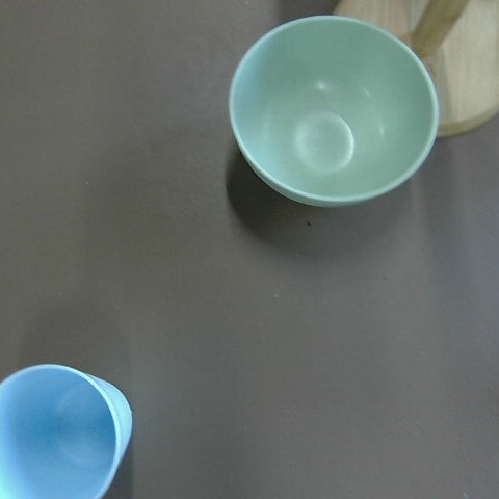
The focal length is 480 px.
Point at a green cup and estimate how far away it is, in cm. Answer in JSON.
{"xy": [334, 116], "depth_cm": 36.1}
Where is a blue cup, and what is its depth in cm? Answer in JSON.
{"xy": [52, 428], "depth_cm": 32.3}
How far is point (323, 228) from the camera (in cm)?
35.1
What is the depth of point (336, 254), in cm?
34.6
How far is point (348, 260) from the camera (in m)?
0.345
